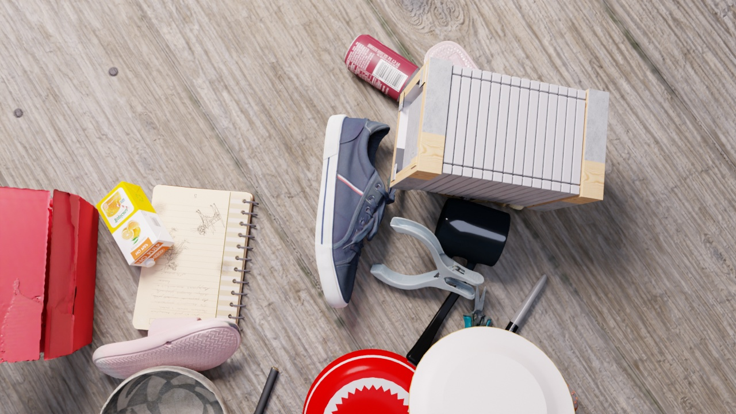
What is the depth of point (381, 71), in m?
0.809
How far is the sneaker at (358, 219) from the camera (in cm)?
79.1
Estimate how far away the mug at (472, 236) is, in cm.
80.1
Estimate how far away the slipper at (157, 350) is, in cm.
76.6
